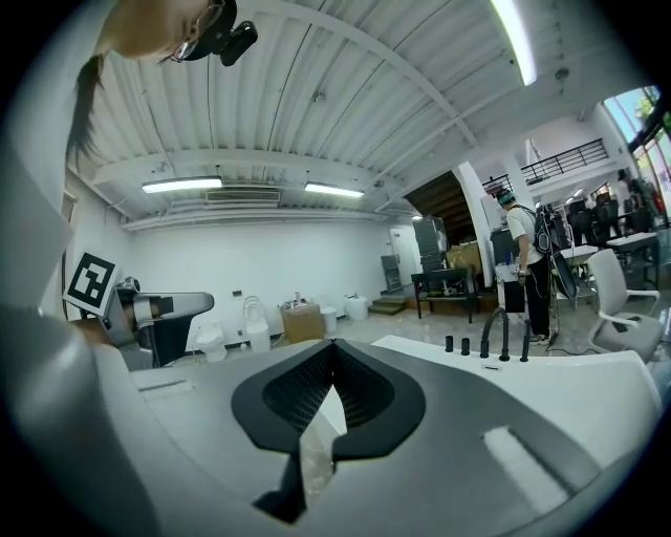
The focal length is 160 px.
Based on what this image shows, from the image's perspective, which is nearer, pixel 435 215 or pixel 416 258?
pixel 435 215

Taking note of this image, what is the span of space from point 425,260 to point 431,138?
230.2 cm

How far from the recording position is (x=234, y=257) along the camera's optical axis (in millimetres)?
2811

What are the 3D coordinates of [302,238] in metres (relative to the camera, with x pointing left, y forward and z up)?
(0.774, 3.549, 0.579)

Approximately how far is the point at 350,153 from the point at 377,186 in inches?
28.64

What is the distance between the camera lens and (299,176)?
2.51 meters

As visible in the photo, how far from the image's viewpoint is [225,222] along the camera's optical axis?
2767 mm

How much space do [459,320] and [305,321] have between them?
100.62 inches

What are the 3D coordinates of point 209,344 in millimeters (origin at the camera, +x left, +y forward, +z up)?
(1844, 1795, -1168)

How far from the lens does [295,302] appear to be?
300.9cm

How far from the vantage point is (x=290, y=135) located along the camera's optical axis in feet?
5.31

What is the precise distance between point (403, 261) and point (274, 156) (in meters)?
4.62

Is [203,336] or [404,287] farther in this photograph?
[404,287]

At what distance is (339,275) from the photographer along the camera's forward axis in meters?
3.84

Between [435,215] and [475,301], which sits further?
[435,215]

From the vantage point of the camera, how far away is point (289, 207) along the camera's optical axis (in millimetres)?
3598

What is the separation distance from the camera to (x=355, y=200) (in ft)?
12.25
